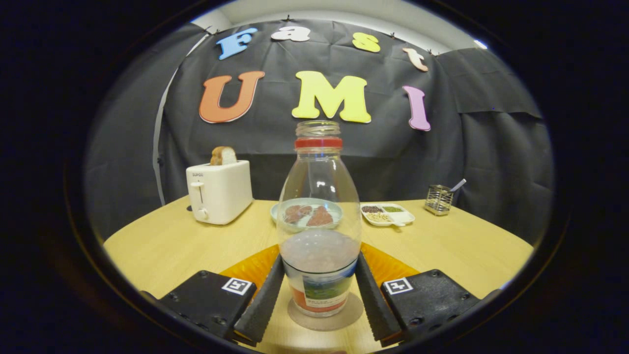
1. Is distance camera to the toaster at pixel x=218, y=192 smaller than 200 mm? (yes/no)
no
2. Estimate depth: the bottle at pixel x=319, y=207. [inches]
3.7 in
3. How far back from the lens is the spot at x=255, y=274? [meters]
0.088 m
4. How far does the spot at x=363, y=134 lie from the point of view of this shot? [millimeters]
638 mm
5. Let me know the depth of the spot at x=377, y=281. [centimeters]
7.8 cm
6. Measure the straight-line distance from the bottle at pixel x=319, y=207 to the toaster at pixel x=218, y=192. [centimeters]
32.4 cm
